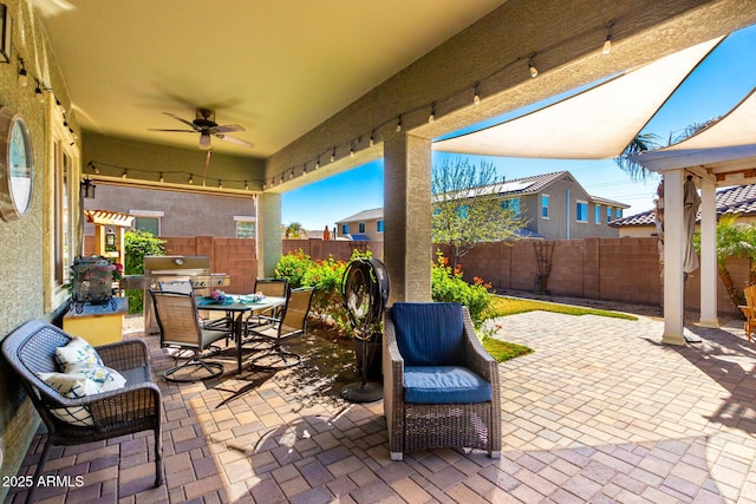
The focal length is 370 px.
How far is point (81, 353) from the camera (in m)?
2.494
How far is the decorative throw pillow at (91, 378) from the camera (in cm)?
238.1
